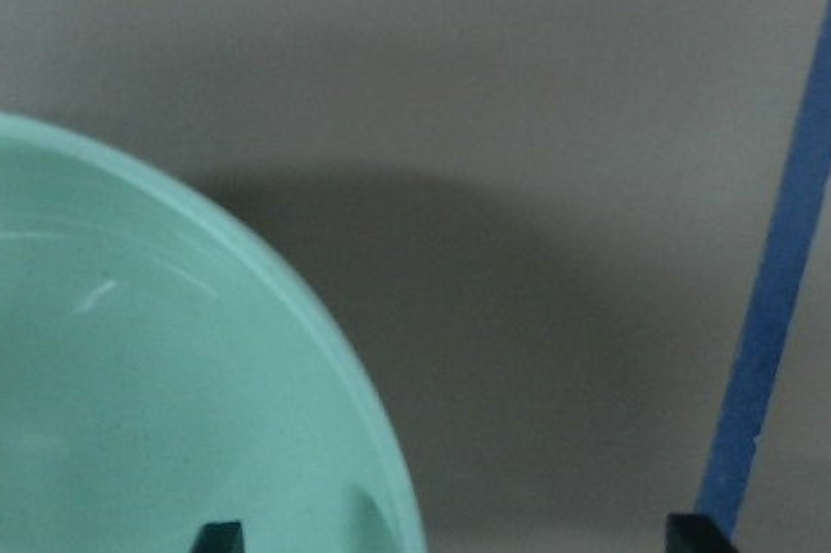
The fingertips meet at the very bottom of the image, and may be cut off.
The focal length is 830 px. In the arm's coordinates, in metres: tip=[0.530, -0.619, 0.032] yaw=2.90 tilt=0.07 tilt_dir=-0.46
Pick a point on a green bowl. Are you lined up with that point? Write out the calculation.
Green bowl: pixel (40, 412)
Spot straight below the gripper: (451, 485)
Gap right in the image ≈ -0.092 m
Gap up in the image ≈ 0.019 m
Image right, in the arm's axes = (cos(yaw), sin(yaw)) = (cos(2.90), sin(2.90)) = (-0.971, 0.239)
Image up, in the arm's axes = (-sin(yaw), cos(yaw)) = (-0.239, -0.971)
Move = gap right · image right + gap up · image up = -0.092 · (-0.971, 0.239) + 0.019 · (-0.239, -0.971) = (0.085, -0.040) m
Target = tip + move = (0.530, -0.619) + (0.085, -0.040) = (0.615, -0.659) m
Length of the move = √(0.085² + (-0.040)²) = 0.094 m
Lined up (within 0.02 m)? 0.094 ≥ 0.02, so no
